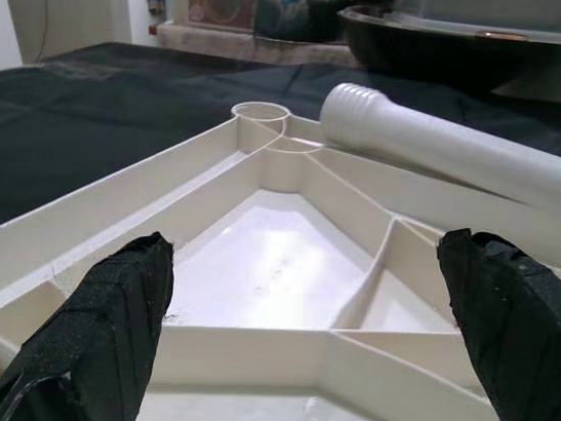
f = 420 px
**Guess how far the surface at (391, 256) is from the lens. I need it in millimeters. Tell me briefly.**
Estimated at 227 millimeters.

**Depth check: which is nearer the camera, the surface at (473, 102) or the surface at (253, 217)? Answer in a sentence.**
The closer one is the surface at (253, 217).

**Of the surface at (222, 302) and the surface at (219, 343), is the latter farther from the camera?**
no

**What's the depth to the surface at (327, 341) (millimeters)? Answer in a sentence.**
Its depth is about 153 millimeters.

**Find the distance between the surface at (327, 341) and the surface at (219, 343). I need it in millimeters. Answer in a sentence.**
It comes to 40 millimeters.

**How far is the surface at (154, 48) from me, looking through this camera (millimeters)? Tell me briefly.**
Roughly 733 millimeters.

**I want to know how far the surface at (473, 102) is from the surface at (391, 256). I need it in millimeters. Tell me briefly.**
Roughly 448 millimeters.

